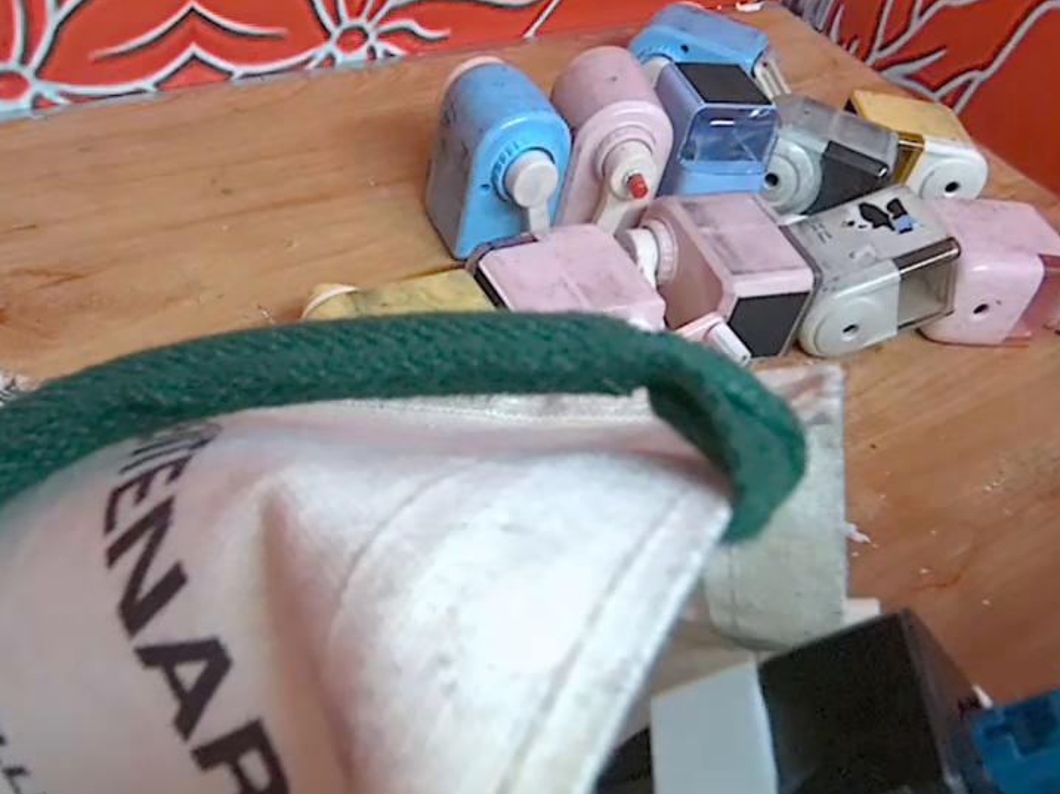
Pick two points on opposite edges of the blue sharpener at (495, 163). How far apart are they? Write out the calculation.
True size ≈ 7.1 cm
Endpoints: (433, 151), (562, 176)
Apparent size = √((562 − 433)² + (176 − 151)²) = 131 px
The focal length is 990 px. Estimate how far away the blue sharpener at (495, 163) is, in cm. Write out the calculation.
Depth = focal length × true size / apparent size = 990 × 7.1 / 131 = 53.7 cm
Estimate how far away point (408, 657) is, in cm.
9.5
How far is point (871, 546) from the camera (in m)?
0.438
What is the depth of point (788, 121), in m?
0.575
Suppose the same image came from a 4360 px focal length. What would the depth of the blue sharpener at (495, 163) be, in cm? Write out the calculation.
Depth = focal length × true size / apparent size = 4360 × 7.1 / 131 = 236.3 cm
